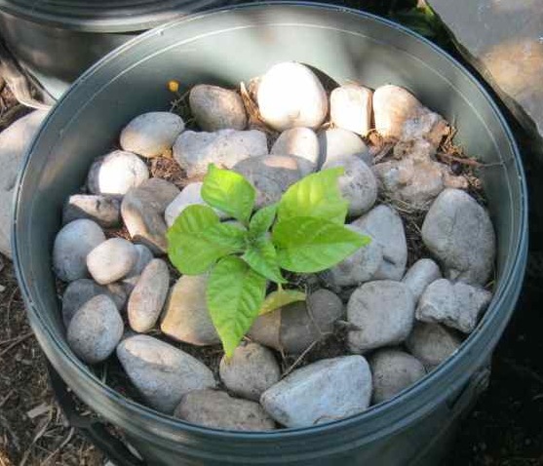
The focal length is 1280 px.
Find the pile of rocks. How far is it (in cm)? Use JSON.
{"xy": [365, 281], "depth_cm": 78.8}
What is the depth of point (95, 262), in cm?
80.1
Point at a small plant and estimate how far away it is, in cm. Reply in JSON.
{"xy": [259, 244], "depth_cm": 74.3}
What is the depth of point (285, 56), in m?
0.877
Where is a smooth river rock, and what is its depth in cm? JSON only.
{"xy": [321, 392], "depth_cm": 73.7}
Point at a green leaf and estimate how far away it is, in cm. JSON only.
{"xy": [234, 299], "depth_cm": 72.6}
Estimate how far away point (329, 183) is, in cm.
74.2
